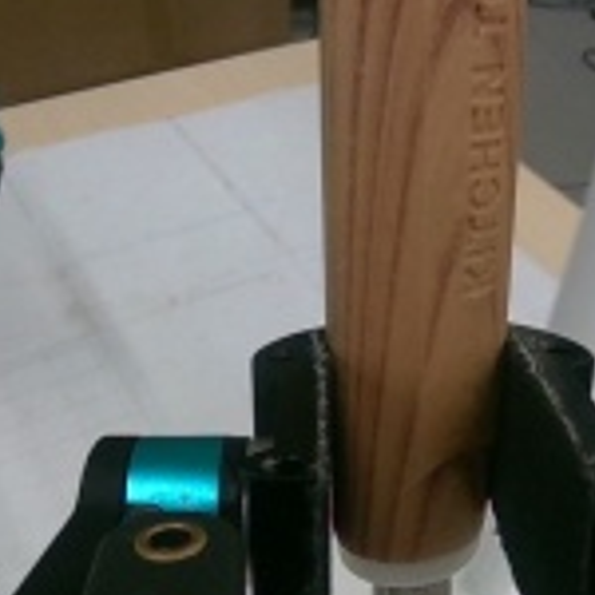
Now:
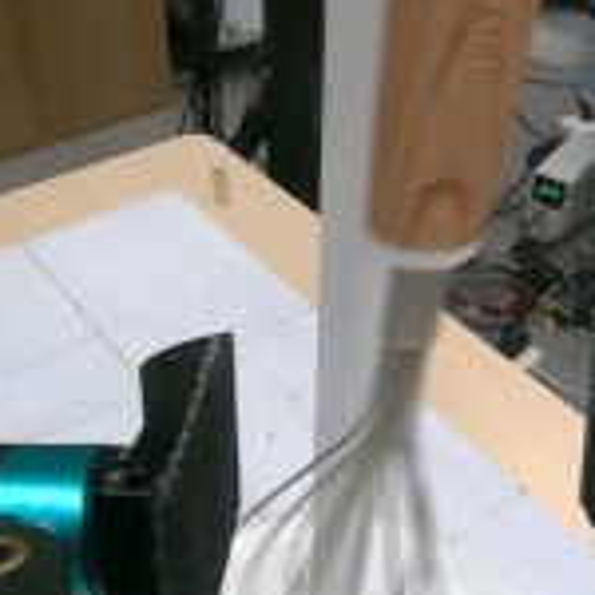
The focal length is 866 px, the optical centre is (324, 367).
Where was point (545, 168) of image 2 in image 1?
out of view
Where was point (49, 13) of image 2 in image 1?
out of view
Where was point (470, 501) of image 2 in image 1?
out of view
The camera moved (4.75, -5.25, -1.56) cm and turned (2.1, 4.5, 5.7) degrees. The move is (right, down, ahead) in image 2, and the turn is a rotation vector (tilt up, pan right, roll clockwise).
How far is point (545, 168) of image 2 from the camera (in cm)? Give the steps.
Same point in image 1: out of view, so can't triangulate
Estimated depth ≈ 172.9 cm
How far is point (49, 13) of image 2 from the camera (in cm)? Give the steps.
Same point in image 1: out of view, so can't triangulate
Estimated depth ≈ 187.0 cm
